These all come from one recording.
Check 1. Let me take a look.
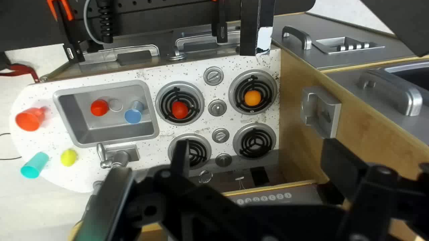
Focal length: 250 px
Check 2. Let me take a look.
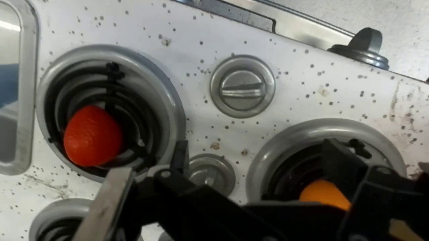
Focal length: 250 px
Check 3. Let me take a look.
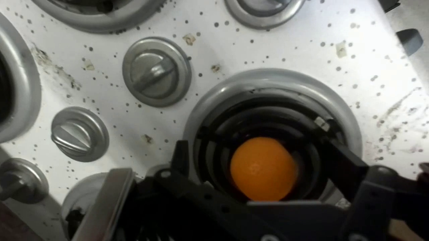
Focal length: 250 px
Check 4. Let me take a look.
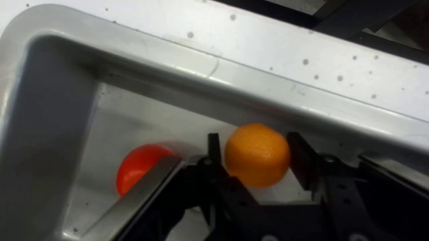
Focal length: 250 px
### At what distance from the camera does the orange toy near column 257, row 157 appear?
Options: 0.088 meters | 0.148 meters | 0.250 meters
0.148 meters

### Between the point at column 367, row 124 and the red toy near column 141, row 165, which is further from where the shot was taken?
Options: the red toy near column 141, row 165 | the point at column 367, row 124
the red toy near column 141, row 165

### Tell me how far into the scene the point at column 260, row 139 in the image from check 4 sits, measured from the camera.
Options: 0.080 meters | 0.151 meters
0.151 meters

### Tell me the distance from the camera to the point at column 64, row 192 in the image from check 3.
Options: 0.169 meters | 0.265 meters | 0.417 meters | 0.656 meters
0.265 meters

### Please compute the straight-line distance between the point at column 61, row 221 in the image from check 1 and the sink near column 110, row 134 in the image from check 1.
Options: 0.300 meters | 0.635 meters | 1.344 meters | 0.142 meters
1.344 meters

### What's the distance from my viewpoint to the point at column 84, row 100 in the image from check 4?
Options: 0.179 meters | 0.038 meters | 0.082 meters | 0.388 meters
0.179 meters

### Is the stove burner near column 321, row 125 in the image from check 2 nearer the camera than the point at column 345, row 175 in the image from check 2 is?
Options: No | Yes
No

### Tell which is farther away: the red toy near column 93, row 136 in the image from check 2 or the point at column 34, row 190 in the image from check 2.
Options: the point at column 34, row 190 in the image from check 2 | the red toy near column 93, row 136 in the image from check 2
the point at column 34, row 190 in the image from check 2

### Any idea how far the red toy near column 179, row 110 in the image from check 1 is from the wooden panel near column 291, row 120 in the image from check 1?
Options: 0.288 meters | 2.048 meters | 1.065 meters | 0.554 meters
0.288 meters

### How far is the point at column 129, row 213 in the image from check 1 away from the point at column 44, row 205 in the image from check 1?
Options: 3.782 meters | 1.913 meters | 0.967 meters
1.913 meters

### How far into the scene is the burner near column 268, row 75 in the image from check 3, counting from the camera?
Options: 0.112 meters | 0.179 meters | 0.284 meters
0.179 meters

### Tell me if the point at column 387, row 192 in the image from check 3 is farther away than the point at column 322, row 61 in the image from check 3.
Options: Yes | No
No

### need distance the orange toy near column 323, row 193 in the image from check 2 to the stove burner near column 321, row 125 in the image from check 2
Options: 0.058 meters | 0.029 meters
0.058 meters

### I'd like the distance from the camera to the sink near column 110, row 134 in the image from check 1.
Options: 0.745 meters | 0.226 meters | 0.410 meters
0.745 meters

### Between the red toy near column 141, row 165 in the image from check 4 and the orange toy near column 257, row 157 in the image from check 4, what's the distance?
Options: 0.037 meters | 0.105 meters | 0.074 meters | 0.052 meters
0.074 meters

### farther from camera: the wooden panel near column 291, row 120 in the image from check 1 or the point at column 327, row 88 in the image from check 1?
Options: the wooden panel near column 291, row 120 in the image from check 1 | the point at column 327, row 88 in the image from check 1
the wooden panel near column 291, row 120 in the image from check 1

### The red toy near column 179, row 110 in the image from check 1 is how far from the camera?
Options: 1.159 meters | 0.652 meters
0.652 meters

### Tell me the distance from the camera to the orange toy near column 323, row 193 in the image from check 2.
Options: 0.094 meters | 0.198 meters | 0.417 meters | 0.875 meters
0.198 meters

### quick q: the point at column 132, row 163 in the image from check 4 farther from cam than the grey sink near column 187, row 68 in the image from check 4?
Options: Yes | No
Yes

